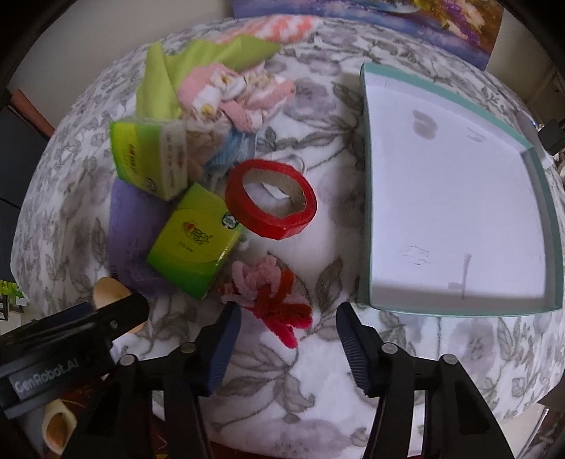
Distance of the point at (343, 145) from the lens (inches)? Format: JSON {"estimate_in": 6}
Distance of the point at (229, 371) from the lens (inches)? Format: JSON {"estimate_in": 5}
Distance of the point at (212, 254) from the lens (inches)? Format: JSON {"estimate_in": 5}
